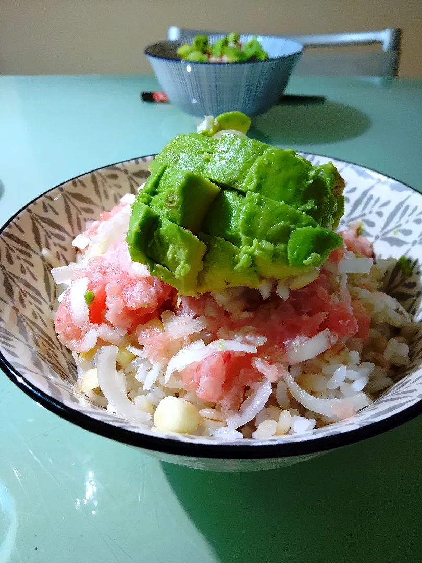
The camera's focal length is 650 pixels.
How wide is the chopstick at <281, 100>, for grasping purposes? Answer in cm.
0.9 cm

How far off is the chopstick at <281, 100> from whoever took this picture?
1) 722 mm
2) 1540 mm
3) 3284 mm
1) 722 mm

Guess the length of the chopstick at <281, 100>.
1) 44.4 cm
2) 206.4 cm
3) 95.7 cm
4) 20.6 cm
4) 20.6 cm

